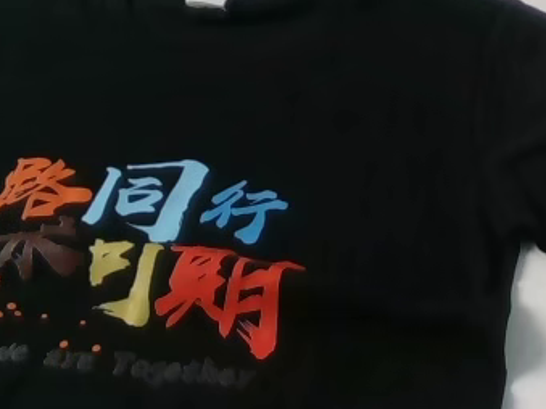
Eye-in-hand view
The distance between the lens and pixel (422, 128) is 0.54 m.
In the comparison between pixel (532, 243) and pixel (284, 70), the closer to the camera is pixel (532, 243).
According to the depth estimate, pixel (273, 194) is 0.52 m from the camera.
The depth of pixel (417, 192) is 0.51 m.
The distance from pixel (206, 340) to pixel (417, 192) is 0.14 m.
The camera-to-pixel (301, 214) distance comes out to 0.50 m.
